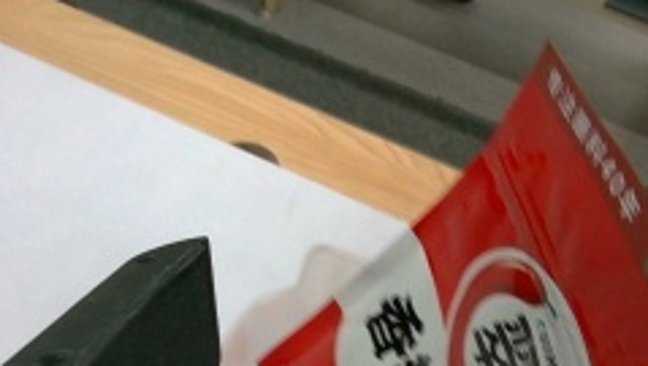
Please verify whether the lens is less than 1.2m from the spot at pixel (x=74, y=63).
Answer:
Yes.
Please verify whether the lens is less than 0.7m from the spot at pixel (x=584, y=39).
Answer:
No.
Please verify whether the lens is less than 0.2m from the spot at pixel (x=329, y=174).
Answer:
No.
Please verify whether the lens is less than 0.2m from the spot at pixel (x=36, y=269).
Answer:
No.
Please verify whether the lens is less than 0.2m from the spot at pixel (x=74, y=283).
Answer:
No.
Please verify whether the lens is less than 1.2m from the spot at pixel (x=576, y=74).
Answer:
No.
